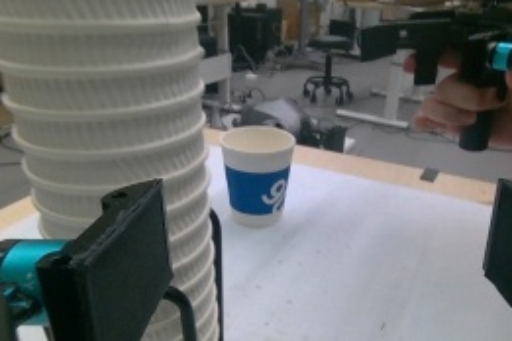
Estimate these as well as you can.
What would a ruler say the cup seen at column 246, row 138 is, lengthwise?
It comes to about 11.0 cm.
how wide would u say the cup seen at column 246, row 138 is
roughly 6.4 cm
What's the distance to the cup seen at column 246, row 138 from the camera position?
It's roughly 47.2 cm from the lens.
